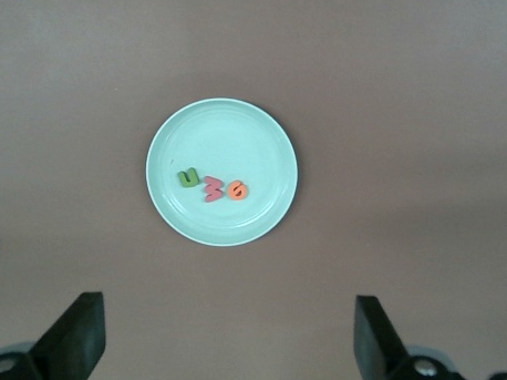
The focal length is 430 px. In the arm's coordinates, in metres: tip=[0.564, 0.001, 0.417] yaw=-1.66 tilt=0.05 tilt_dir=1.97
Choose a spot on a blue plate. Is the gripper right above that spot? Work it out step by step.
Blue plate: at (226, 139)
Where the gripper would land: (264, 150)
Error right in the picture ≈ -0.051 m
Error up in the picture ≈ 0.016 m
Picture right, in the arm's axes = (cos(yaw), sin(yaw)) = (cos(-1.66), sin(-1.66)) = (-0.089, -0.996)
Picture up, in the arm's axes = (-sin(yaw), cos(yaw)) = (0.996, -0.089)
Move = error right * picture right + error up * picture up = -0.051 * (-0.089, -0.996) + 0.016 * (0.996, -0.089) = (0.020, 0.049) m
Target = tip + move = (0.564, 0.001) + (0.020, 0.049) = (0.584, 0.050) m
Length of the move = sqrt(0.020^2 + 0.049^2) = 0.053 m
Lined up (within 0.02 m)? 0.053 >= 0.02, so no
